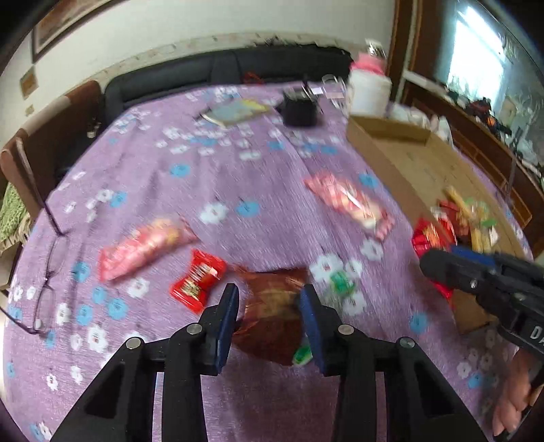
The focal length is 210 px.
Distance from pixel <413, 331> to the brown snack bag @ <272, 316>?
0.119 m.
At what distance from the camera does the brown snack bag @ <272, 316> appear?
0.102 m.
How far is pixel <145, 255> from pixel <279, 82>?
1.367 m.
whats closer to the camera pixel <413, 331> or pixel <316, 204>
Pixel <413, 331>.
please estimate depth for pixel <396, 324>
0.127 m.
checking depth order, pixel <191, 394> or pixel <279, 82> nearer the camera?
Pixel <191, 394>.
